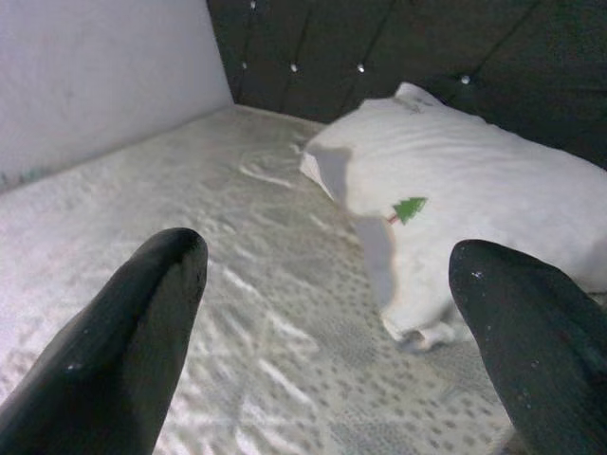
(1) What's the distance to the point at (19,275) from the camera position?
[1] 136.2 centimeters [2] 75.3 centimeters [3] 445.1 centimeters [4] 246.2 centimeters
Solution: 2
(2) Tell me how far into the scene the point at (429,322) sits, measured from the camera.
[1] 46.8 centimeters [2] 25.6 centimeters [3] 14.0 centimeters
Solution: 1
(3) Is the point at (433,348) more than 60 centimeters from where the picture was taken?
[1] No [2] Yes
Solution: 1
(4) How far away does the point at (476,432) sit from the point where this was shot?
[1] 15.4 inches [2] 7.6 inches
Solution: 1
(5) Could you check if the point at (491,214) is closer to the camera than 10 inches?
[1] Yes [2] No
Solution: 2
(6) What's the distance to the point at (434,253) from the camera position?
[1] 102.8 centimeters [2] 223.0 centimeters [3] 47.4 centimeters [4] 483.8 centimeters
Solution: 3
